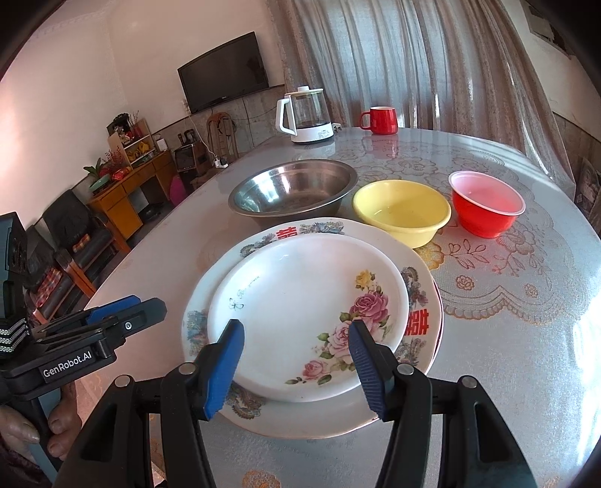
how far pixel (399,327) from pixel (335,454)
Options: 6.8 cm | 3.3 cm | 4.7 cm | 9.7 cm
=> 9.7 cm
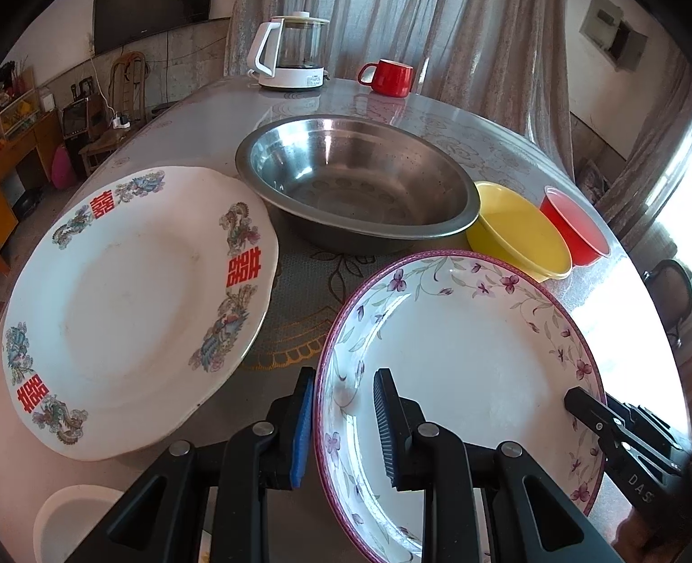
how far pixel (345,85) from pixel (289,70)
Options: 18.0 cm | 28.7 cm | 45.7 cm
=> 18.0 cm
